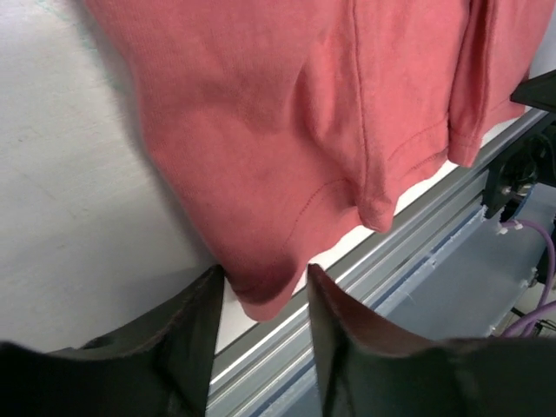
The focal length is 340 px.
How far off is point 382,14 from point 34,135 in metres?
0.136

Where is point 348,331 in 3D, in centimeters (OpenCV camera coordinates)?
(1.5, 2.7, 7.6)

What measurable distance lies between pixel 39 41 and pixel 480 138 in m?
0.229

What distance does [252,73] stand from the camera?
10.4cm

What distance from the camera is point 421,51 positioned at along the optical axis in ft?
0.566

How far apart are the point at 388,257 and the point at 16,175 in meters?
0.226

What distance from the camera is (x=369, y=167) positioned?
0.138 m

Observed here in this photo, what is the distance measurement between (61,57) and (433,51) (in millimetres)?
171

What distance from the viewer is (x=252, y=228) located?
13.8 centimetres

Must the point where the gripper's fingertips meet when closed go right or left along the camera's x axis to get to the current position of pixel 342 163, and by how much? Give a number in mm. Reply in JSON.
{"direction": "right", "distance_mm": 33}

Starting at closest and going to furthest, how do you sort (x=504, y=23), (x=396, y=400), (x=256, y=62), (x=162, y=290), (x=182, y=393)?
(x=396, y=400), (x=182, y=393), (x=256, y=62), (x=162, y=290), (x=504, y=23)

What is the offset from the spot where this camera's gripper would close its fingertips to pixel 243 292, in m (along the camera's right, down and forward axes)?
(-0.009, 0.011, 0.000)

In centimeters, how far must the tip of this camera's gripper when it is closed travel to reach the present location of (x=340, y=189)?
5.4

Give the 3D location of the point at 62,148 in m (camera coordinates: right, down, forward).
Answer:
(-0.061, -0.017, 0.092)

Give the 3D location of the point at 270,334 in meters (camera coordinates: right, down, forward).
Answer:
(-0.008, 0.071, 0.194)

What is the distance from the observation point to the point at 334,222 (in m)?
0.183

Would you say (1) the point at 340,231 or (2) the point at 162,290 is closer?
(2) the point at 162,290

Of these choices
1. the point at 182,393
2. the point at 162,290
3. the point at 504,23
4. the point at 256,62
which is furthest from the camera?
the point at 504,23

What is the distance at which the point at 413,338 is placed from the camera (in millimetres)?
66

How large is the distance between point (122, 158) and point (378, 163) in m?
0.093

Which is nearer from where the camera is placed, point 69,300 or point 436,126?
point 69,300

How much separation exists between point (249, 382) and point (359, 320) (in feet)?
0.473

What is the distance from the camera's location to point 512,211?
41.6 centimetres

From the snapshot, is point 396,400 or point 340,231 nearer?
point 396,400

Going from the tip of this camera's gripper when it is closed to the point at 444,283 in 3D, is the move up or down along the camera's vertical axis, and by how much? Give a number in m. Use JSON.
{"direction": "down", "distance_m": 0.054}

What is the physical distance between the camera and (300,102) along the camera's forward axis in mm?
129

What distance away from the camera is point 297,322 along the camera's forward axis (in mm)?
207
